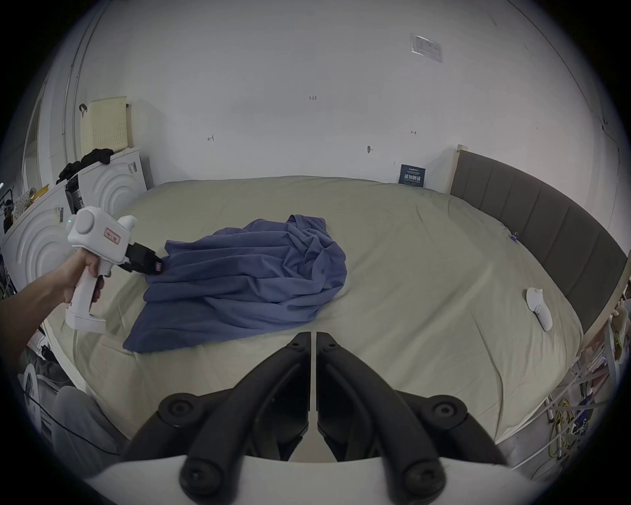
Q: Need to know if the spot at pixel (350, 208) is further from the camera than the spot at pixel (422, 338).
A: Yes
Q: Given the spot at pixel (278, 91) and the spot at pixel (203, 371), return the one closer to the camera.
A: spot at pixel (203, 371)
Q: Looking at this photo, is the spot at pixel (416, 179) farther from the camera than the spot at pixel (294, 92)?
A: Yes
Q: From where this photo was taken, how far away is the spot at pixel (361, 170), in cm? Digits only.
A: 103.5
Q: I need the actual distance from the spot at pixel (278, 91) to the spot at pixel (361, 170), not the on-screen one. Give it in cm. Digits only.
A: 67.6
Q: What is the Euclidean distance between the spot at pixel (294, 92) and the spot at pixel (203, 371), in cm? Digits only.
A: 119.6
